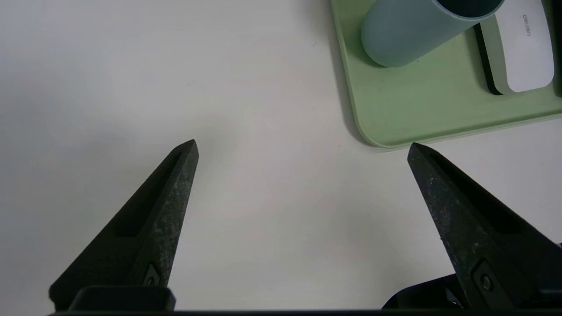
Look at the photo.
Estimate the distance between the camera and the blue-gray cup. About 23.5 centimetres from the camera.
